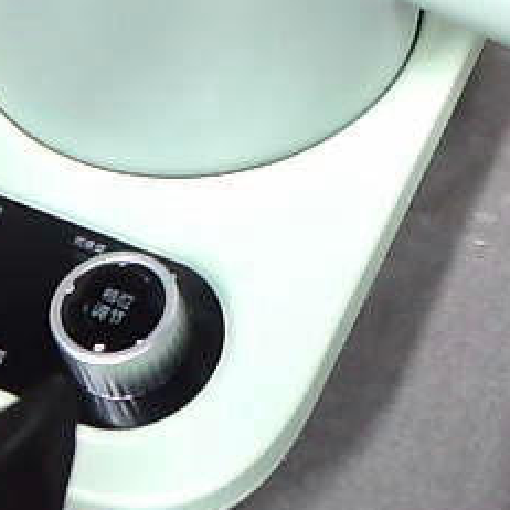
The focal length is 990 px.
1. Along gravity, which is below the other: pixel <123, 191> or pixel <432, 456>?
pixel <432, 456>
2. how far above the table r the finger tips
0.184 metres
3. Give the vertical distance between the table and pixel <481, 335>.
0.000 metres
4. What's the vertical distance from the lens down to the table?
0.301 metres
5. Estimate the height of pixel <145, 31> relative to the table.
0.120 metres
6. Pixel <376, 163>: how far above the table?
0.056 metres
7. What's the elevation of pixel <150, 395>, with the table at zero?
0.060 metres
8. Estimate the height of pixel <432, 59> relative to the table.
0.056 metres
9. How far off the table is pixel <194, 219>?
0.056 metres
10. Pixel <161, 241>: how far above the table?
0.056 metres
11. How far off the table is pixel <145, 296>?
0.076 metres
